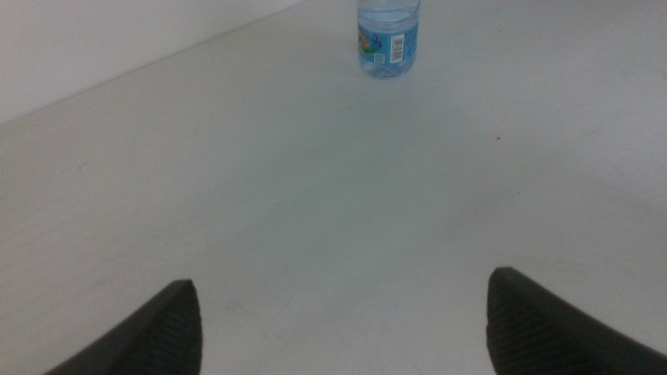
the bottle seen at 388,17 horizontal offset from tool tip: Right: 5.2 cm
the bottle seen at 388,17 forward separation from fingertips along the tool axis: 40.6 cm
